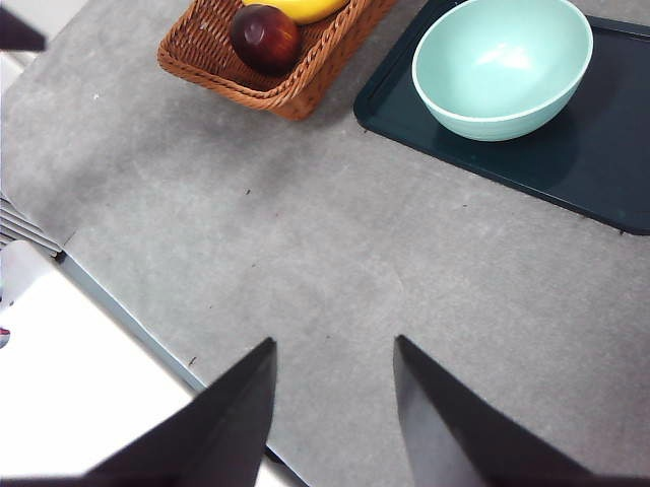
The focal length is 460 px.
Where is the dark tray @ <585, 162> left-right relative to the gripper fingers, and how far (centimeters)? right 18.0 cm
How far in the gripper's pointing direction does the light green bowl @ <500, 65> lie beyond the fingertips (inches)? approximately 12.0 in
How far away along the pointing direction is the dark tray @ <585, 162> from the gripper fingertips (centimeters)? approximately 22.3 cm
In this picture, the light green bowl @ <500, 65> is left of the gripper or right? right
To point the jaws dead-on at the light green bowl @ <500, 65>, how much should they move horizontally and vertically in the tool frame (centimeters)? right 13.8 cm, up 7.1 cm
